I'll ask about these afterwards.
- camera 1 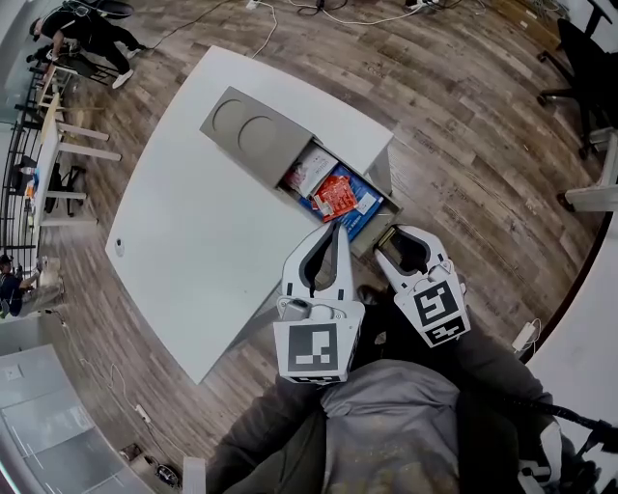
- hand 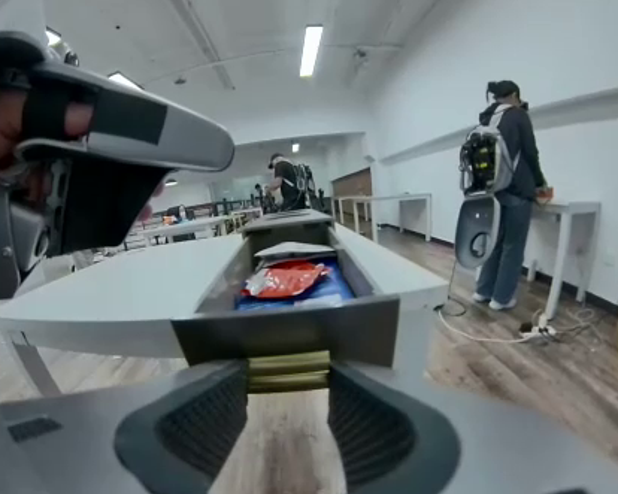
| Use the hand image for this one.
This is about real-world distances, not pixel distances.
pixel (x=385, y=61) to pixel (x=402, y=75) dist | 1.9 ft |
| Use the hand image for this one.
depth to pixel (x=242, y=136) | 13.7 ft |
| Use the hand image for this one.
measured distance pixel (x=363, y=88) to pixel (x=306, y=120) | 4.6 ft |
